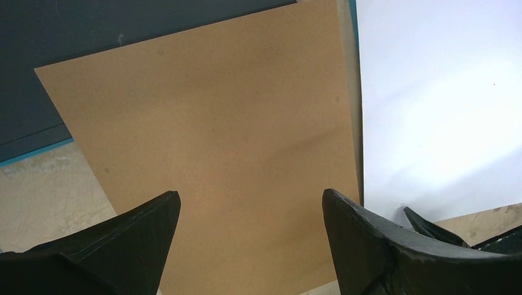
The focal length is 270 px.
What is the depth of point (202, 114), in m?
0.291
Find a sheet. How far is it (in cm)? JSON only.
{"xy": [441, 46], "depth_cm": 36.6}
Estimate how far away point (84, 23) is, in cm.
24.8
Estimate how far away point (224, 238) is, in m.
0.354
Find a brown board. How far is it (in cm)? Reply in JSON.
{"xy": [204, 110], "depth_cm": 29.0}
